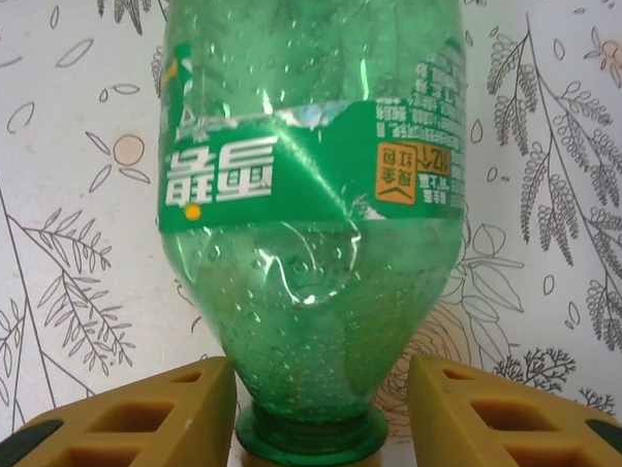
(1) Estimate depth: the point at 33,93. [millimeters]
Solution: 120
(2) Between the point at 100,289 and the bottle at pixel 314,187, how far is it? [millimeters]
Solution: 80
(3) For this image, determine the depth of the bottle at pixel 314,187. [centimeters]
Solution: 6.5
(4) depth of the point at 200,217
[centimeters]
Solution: 7.0
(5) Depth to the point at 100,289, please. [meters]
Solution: 0.114
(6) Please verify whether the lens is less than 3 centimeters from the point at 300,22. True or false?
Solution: false
